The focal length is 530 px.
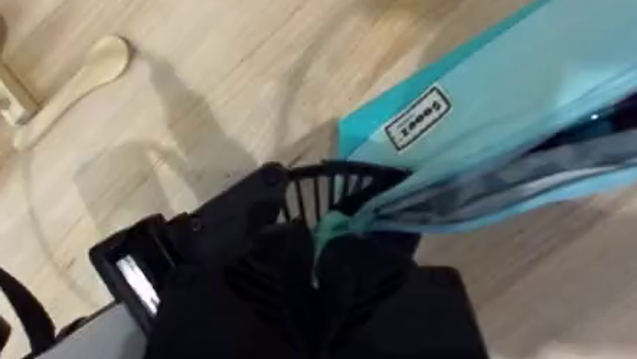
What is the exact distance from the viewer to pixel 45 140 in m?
0.358

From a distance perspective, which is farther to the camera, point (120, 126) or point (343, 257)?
point (120, 126)

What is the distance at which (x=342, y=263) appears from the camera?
0.495 ft

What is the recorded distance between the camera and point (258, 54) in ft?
1.033

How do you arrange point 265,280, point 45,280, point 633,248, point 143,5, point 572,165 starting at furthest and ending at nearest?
point 45,280 > point 143,5 > point 633,248 > point 572,165 > point 265,280

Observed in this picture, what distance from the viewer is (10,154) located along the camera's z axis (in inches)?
14.41

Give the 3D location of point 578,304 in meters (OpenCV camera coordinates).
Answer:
(0.143, 0.069, 0.290)

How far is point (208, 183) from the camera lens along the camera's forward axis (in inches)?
13.12

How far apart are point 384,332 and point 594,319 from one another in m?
0.220

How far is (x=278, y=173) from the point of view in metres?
0.209

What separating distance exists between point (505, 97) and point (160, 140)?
21.1 cm

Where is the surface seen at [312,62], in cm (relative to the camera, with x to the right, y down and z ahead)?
(-0.4, -6.7, 30.8)

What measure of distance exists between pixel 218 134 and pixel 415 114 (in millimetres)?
132

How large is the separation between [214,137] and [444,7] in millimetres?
153

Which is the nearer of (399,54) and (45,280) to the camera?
(399,54)

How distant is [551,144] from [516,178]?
2.2 centimetres

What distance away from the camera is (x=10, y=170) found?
36.8cm

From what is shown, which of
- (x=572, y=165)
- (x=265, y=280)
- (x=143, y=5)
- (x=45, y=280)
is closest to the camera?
(x=265, y=280)

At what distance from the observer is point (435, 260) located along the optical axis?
304mm

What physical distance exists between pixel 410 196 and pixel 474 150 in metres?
0.034

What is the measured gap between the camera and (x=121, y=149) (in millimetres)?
345

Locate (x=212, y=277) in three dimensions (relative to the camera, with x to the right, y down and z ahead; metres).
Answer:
(-0.028, 0.026, 0.139)
